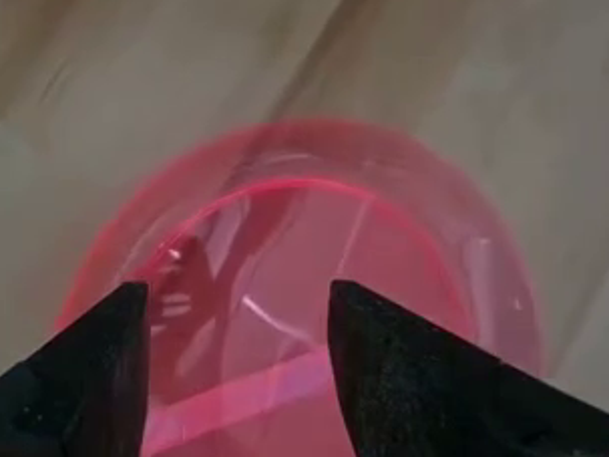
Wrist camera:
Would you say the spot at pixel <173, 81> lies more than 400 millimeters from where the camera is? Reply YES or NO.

NO

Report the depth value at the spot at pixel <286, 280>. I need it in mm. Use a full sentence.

The spot at pixel <286, 280> sits 206 millimeters from the camera.

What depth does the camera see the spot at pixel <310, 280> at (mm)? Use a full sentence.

The camera sees the spot at pixel <310, 280> at a depth of 209 millimeters.

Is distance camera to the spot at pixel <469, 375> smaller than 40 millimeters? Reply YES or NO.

NO

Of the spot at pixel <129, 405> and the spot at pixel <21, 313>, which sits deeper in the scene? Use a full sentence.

Measured from the camera, the farther of the spot at pixel <129, 405> and the spot at pixel <21, 313> is the spot at pixel <21, 313>.

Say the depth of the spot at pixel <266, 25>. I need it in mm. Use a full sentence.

Judging by eye, the spot at pixel <266, 25> is 198 millimeters from the camera.

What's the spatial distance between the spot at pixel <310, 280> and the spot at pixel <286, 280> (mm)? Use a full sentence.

The distance of the spot at pixel <310, 280> from the spot at pixel <286, 280> is about 8 millimeters.

